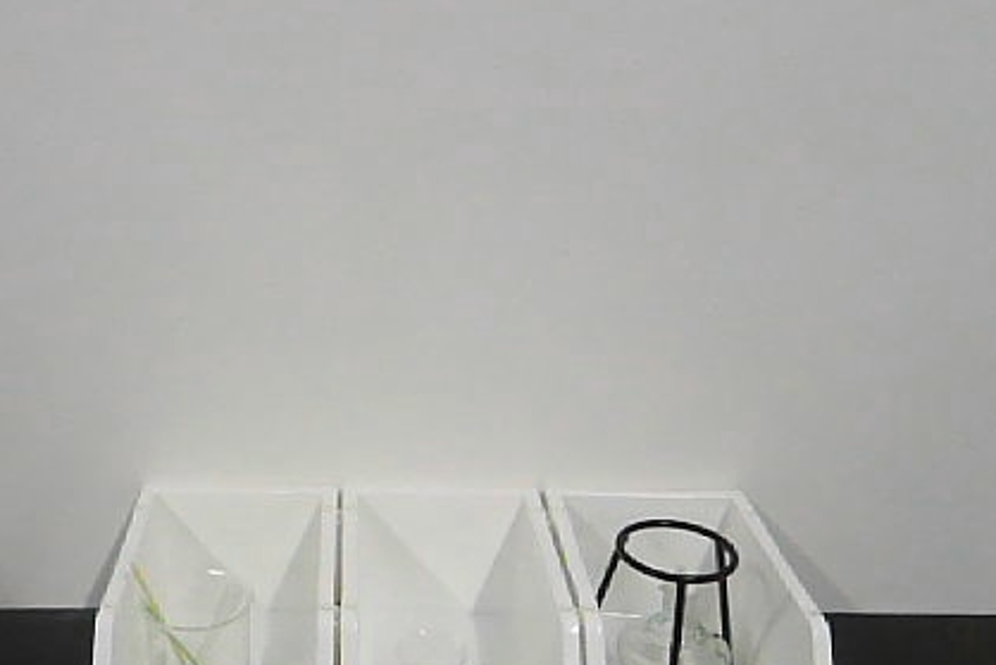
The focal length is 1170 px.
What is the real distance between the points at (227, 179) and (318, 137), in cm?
7.0
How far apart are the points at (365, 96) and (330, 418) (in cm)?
23.9
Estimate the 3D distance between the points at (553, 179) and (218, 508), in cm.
35.2
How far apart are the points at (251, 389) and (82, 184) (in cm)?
19.2
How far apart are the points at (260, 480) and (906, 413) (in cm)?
49.9
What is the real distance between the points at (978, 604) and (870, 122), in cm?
41.1
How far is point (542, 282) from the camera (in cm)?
85.0
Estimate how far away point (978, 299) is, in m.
0.856
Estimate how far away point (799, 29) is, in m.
0.784
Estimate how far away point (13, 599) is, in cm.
96.2
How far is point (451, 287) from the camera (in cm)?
85.3
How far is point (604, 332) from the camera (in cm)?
86.7
